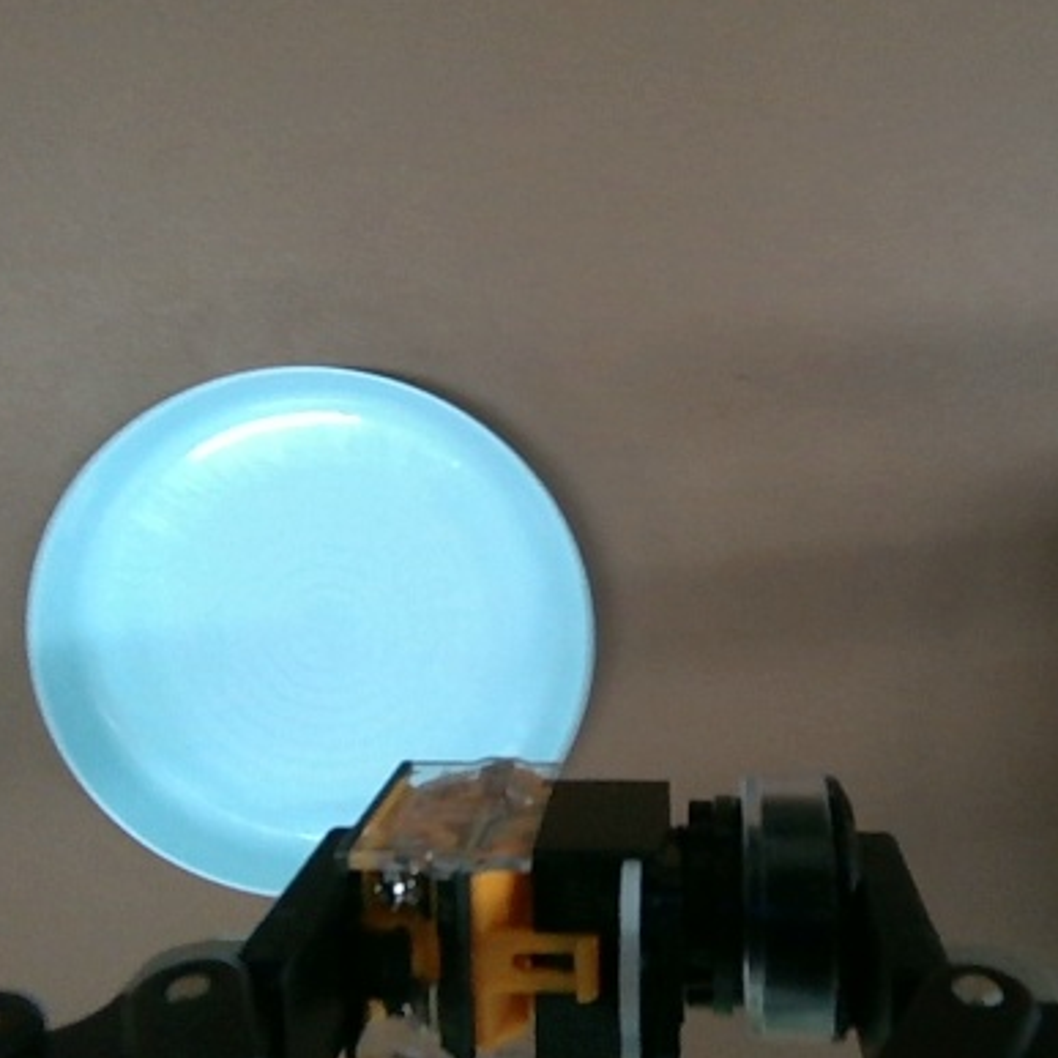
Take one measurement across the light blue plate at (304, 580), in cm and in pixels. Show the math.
Physical size ~ 18.2 cm
Edge pixels: (48, 727), (546, 494)
Size in pixels = sqrt((546 - 48)**2 + (727 - 494)**2) = 550 px
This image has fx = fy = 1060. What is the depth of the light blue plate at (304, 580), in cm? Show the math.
Distance = focal length * physical size / size in pixels = 1060 * 18.2 / 550 = 35.1 cm
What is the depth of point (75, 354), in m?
0.35
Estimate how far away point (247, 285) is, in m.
0.35
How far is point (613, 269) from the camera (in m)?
0.37
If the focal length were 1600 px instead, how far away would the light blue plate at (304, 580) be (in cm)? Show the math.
Distance = focal length * physical size / size in pixels = 1600 * 18.2 / 550 = 52.9 cm
